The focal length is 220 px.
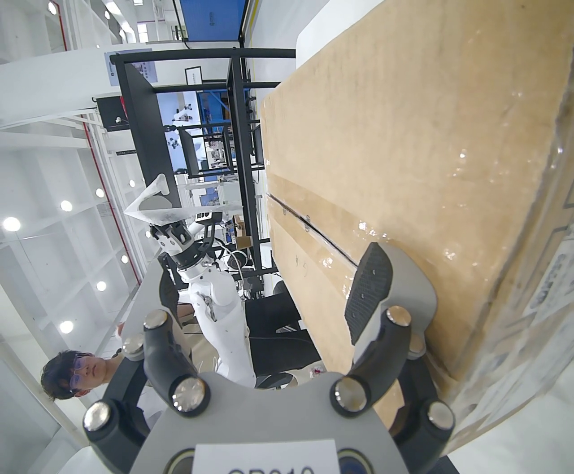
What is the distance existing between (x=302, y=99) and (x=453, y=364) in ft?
0.621

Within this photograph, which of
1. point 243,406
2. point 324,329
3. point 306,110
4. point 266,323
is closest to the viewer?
point 243,406

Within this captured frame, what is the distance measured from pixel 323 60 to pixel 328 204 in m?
0.095

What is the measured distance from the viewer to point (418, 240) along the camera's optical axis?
9.0 centimetres

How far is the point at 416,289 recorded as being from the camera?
0.077 metres

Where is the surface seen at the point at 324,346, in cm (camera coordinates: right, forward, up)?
(4.7, 22.4, -11.5)

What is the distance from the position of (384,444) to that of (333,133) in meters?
0.146

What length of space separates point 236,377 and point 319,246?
523mm

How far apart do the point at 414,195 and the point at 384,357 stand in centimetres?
6.5

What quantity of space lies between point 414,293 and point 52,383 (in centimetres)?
122.4

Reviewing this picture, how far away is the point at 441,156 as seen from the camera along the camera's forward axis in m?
0.078

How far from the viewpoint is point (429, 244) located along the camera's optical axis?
0.084 meters

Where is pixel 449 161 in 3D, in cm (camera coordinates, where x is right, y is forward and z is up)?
(6.3, 7.6, 2.8)

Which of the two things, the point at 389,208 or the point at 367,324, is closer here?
the point at 367,324

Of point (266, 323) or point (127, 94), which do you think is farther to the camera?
point (266, 323)

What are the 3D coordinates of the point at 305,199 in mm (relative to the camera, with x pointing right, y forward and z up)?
(24, 201, 34)

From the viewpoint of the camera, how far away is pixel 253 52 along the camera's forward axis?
650mm

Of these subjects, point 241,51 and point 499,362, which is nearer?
point 499,362

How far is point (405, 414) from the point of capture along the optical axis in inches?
2.63

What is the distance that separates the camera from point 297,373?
1061 millimetres

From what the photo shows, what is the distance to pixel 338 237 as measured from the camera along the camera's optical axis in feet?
0.512

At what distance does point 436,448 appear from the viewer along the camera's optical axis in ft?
0.176

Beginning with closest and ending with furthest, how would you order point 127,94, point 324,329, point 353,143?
point 353,143 → point 324,329 → point 127,94
